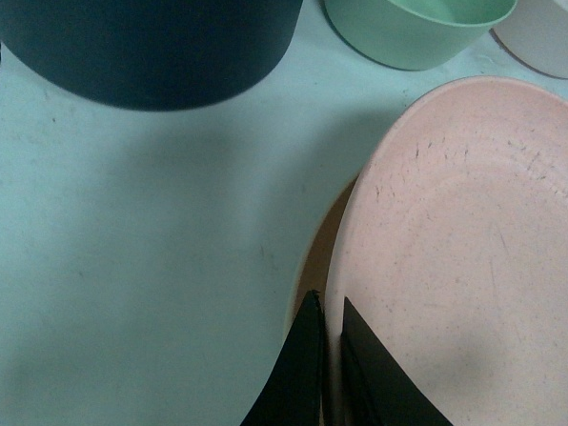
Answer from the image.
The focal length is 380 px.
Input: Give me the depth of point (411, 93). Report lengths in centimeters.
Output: 23 cm
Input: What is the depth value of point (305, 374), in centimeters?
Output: 7 cm
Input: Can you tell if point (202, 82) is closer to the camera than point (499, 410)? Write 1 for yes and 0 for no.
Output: 0
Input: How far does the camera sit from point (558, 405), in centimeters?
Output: 14 cm
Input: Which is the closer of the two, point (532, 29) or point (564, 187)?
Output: Point (564, 187)
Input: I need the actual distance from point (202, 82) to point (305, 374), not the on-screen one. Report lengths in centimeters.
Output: 14 cm
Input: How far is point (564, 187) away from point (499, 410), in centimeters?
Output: 11 cm
